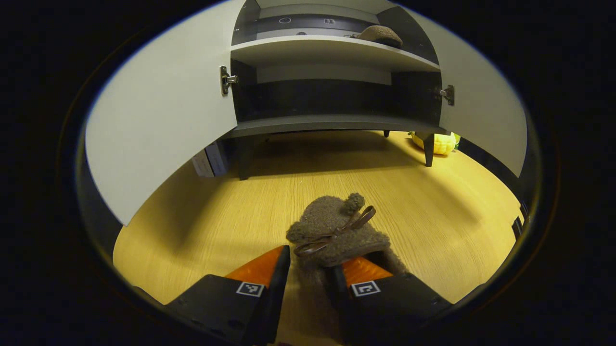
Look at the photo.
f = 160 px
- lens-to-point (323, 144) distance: 46 cm
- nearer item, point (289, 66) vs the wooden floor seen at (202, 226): the wooden floor seen at (202, 226)
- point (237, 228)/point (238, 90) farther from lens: point (238, 90)
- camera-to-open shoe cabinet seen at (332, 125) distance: 24 cm
